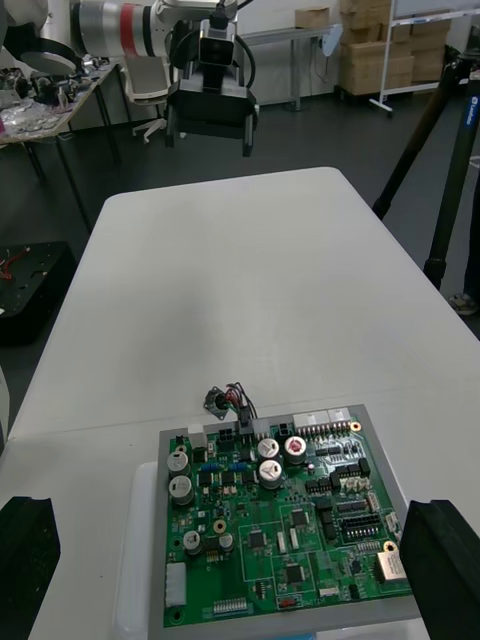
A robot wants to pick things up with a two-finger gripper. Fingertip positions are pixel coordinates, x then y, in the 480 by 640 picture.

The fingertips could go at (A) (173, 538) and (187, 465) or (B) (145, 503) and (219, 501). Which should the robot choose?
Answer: B

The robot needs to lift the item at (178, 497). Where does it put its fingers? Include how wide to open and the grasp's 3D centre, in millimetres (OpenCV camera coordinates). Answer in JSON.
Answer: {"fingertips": [[143, 505], [221, 481]], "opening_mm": 64, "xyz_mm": [-41, 138, 314]}

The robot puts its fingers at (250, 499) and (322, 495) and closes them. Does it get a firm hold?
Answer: No

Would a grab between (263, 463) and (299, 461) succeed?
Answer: No

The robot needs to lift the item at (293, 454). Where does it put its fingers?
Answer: [[246, 461], [317, 464]]

